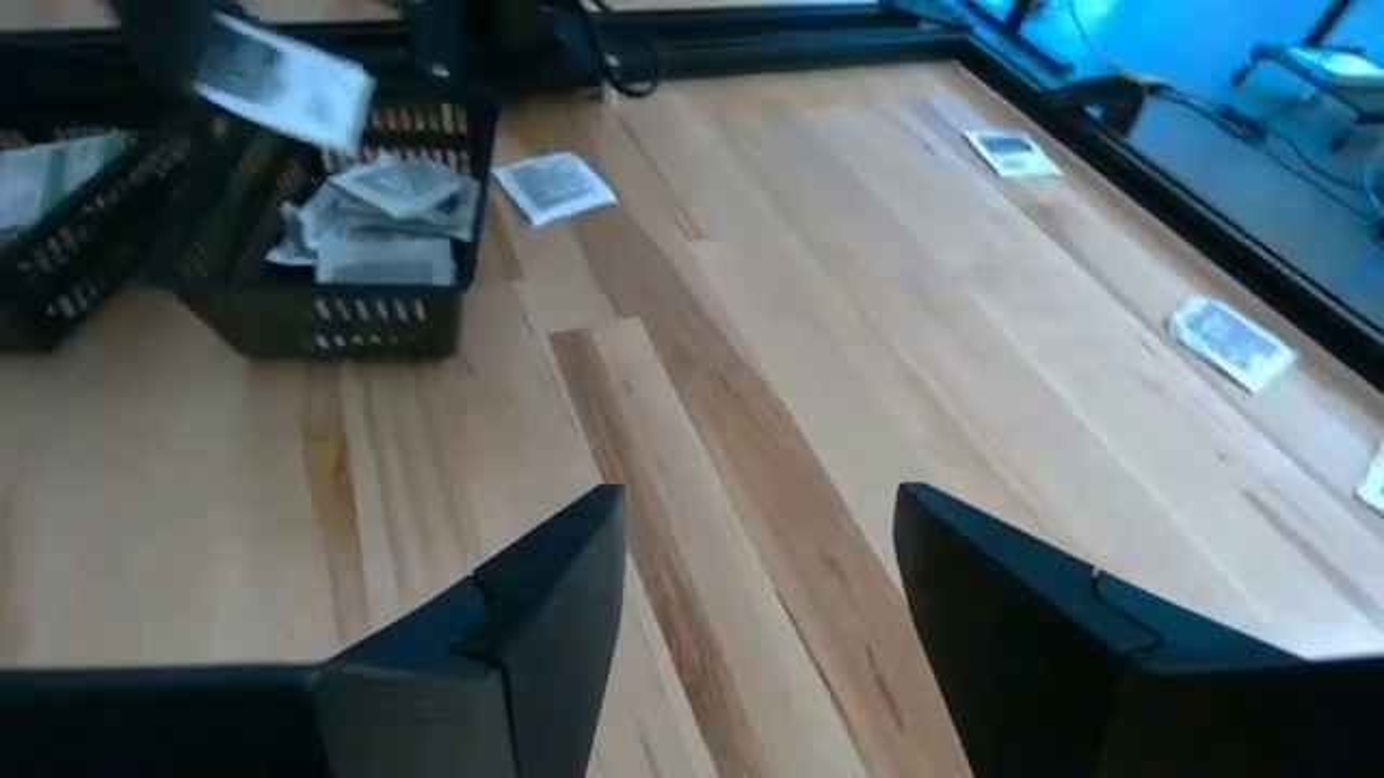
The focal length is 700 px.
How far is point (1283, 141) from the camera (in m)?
2.677
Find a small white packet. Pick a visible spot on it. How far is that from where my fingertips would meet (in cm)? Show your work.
Where the fingertips would meet: pixel (775, 508), depth: about 10.9 cm
Small white packet: pixel (282, 83), depth: about 23.1 cm
Forward = object depth - fingertip depth = 23.1 - 10.9 = 12.2 cm
Right of the fingertips: about -15.3 cm
Down from the fingertips: about -12.1 cm
Distance = sqrt(forward^2 + right^2 + down^2) = sqrt(12.2^2 + (-15.3)^2 + (-12.1)^2) = 23.0 cm
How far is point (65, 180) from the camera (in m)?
0.313
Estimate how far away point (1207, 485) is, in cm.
31.4
